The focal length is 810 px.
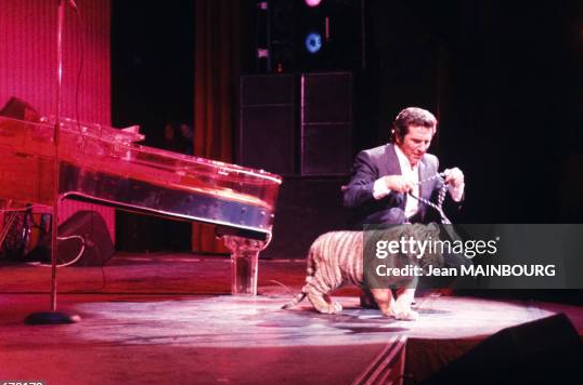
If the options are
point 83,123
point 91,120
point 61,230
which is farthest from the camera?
point 91,120

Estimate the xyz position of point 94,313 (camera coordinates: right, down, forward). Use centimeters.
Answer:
(-106, 65, 438)

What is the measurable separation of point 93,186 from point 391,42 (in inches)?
140

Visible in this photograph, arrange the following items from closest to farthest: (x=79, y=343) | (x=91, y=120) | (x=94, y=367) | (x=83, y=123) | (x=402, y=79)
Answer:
1. (x=94, y=367)
2. (x=79, y=343)
3. (x=83, y=123)
4. (x=402, y=79)
5. (x=91, y=120)

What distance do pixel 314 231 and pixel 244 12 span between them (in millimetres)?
3201

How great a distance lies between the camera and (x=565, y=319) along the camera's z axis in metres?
1.54

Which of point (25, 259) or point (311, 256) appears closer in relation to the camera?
point (311, 256)

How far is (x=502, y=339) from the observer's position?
149 centimetres

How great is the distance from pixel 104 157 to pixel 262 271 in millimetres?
3537

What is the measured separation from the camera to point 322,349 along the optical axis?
311cm

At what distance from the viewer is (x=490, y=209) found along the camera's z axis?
19.1 ft

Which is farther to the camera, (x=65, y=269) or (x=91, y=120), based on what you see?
(x=91, y=120)

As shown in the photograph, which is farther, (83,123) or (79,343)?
(83,123)

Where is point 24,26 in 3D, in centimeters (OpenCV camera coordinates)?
(-319, -199, 970)

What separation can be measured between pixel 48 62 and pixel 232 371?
8.13 m

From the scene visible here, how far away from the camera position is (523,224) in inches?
221

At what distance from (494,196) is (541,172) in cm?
47

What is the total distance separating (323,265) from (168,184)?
3.08ft

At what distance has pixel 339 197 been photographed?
824 cm

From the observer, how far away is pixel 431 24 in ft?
22.1

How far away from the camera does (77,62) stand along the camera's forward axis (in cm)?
1023

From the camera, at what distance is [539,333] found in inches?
58.4

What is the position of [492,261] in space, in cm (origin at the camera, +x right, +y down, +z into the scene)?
(151, 52, 605)
